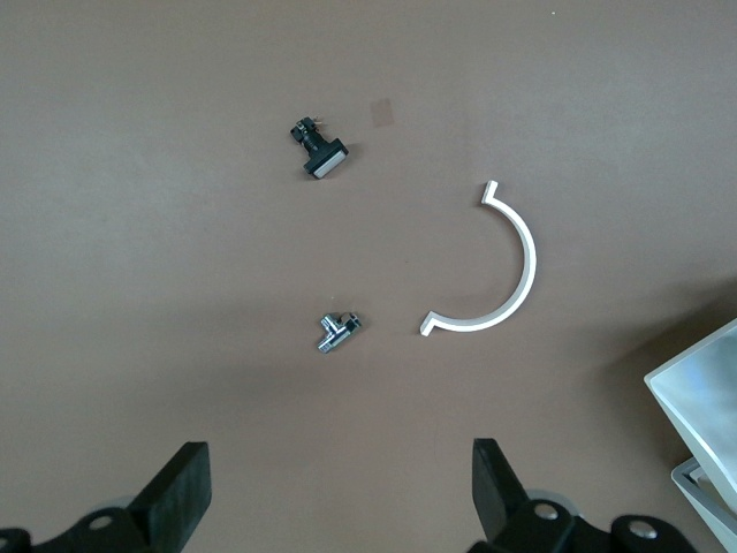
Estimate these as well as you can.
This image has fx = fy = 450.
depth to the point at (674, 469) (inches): 22
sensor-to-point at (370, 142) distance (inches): 20
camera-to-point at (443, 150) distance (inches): 20
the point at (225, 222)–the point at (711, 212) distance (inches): 22
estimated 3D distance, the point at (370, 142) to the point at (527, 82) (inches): 7
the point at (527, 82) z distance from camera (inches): 20
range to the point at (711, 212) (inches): 20
